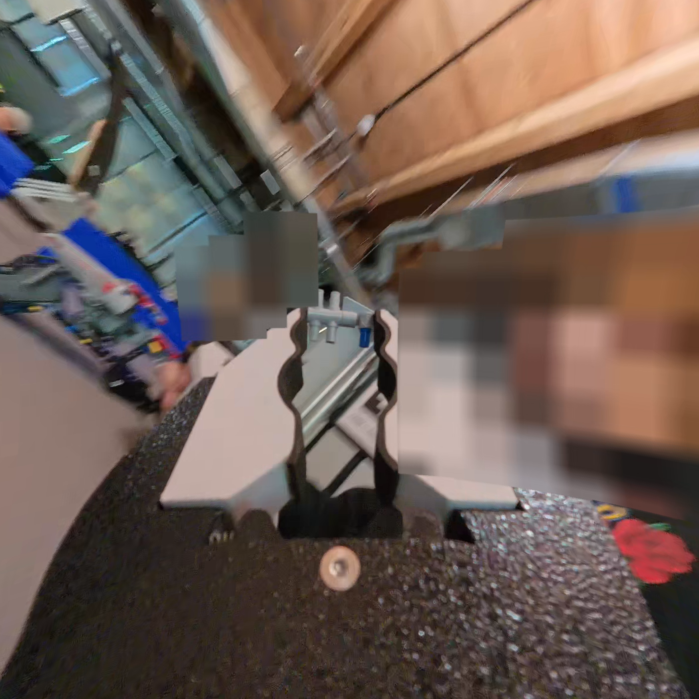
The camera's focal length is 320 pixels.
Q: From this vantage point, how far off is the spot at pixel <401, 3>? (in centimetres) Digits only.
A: 233.0
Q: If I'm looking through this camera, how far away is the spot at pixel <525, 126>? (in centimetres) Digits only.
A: 210.1
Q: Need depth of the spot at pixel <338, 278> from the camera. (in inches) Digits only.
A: 162.6
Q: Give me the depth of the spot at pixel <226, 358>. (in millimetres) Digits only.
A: 256
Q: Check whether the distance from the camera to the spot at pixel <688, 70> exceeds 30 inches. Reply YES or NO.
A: YES
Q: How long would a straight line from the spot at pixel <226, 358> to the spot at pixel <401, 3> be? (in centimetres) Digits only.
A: 329.9
